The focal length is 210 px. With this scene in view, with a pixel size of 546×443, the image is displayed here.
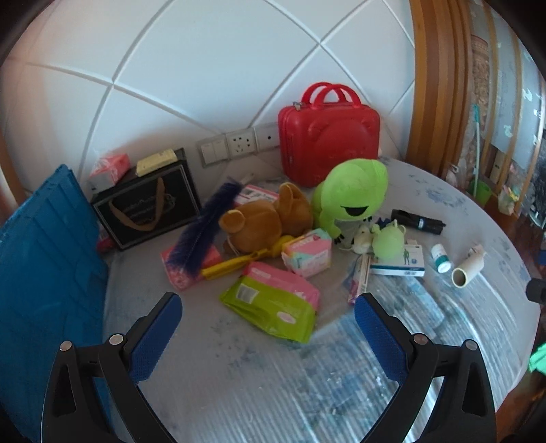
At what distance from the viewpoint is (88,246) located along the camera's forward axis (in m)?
0.318

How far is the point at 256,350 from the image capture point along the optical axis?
11.82 inches

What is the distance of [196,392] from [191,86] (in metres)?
0.665

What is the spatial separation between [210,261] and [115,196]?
295 mm

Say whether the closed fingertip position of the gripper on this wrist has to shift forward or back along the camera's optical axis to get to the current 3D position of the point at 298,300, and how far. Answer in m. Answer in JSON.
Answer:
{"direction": "forward", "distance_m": 0.184}

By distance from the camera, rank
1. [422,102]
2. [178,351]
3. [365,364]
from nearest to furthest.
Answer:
1. [365,364]
2. [178,351]
3. [422,102]

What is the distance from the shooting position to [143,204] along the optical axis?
44.9cm

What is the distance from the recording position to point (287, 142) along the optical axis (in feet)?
1.704

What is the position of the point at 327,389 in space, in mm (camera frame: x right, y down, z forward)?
(85, 232, 239)

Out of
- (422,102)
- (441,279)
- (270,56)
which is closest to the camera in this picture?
(441,279)

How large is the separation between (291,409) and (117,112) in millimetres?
738

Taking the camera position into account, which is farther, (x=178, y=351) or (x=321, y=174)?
(x=321, y=174)

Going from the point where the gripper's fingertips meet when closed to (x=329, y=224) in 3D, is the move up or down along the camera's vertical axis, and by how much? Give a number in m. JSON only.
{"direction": "up", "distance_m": 0.052}

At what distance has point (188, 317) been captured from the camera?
1.153ft

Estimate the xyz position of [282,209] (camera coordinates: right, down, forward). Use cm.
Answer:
(2.5, -4.3, 39.5)

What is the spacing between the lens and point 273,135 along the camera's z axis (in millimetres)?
590

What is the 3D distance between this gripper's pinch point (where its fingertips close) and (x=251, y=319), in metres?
0.225

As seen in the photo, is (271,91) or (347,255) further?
(271,91)

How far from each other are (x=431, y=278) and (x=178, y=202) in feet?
2.020

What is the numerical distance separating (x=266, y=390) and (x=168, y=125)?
2.062ft

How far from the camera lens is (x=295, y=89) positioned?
0.521 meters

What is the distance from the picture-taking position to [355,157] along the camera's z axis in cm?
52.9

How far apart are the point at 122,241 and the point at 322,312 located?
0.533 meters

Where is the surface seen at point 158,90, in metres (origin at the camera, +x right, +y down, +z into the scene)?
(-0.285, -0.367, 0.397)

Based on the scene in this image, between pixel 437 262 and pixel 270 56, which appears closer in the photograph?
pixel 437 262

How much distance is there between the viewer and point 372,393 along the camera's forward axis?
0.218 meters

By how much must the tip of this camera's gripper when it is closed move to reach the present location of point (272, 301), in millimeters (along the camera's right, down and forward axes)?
(6, 72, 186)
